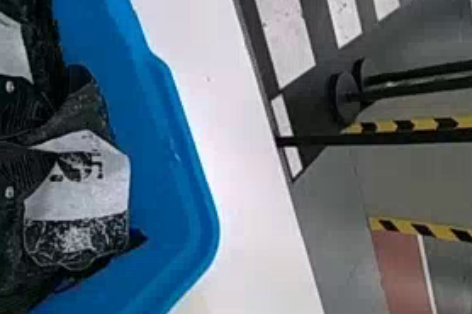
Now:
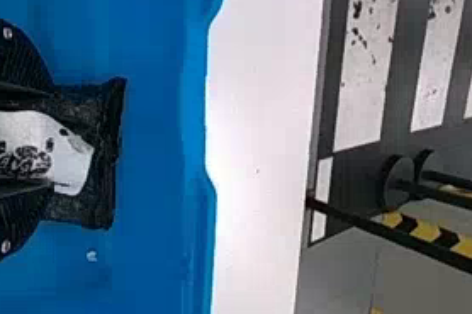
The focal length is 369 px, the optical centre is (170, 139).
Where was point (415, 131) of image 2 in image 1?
[342, 46]
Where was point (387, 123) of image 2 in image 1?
[316, 47]
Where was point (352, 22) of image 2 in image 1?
out of view
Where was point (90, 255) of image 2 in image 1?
hidden
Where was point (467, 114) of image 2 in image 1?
[379, 16]
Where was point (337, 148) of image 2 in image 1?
[282, 84]
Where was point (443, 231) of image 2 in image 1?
[398, 123]
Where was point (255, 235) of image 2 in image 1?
[229, 138]
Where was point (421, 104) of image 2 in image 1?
[338, 20]
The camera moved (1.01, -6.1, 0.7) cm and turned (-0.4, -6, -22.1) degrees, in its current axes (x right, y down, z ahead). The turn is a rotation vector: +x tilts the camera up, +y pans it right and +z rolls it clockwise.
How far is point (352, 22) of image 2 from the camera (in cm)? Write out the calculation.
Match in image 1: out of view, so can't triangulate
Estimated depth: about 157.3 cm
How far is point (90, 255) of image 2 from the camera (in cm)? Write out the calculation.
Match in image 1: hidden, so can't triangulate
Estimated depth: about 23.6 cm
